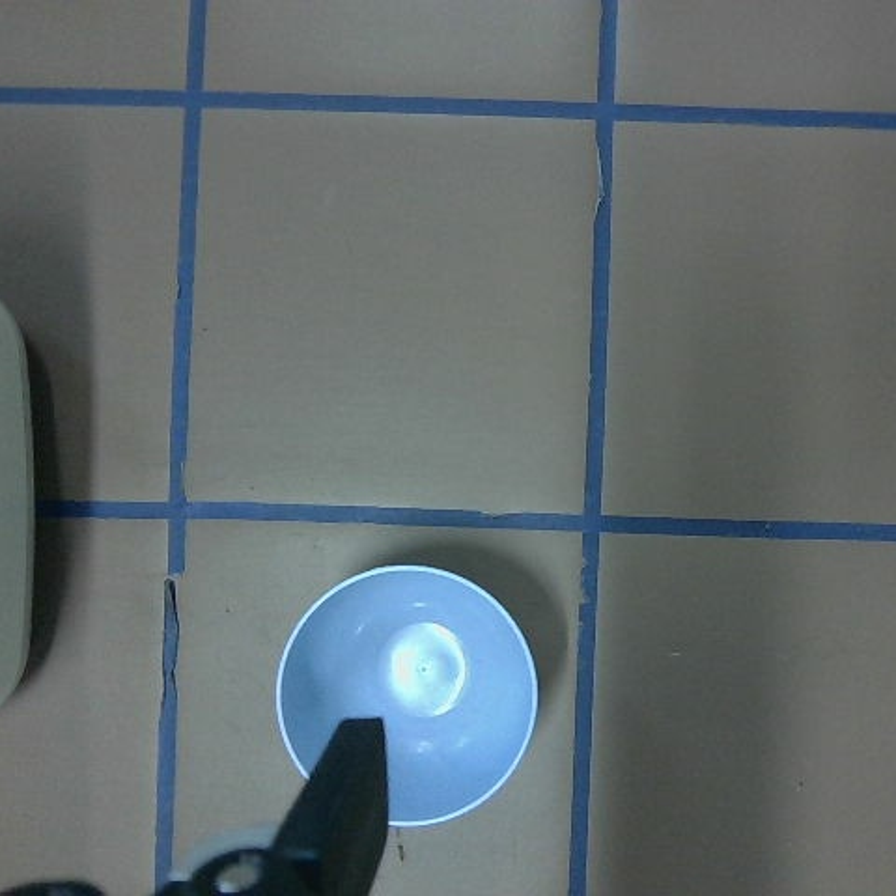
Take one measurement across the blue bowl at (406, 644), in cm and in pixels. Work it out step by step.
True size ≈ 13.7 cm
Edges: (295, 627), (522, 753)
Apparent size = √((522 - 295)² + (753 - 627)²) = 260 px
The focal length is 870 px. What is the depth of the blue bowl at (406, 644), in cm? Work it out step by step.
Distance = focal length · true size / apparent size = 870 · 13.7 / 260 = 45.8 cm
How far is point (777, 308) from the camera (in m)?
0.503
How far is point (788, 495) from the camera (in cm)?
50.2
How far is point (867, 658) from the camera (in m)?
0.501
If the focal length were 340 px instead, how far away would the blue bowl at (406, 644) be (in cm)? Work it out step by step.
Distance = focal length · true size / apparent size = 340 · 13.7 / 260 = 17.9 cm
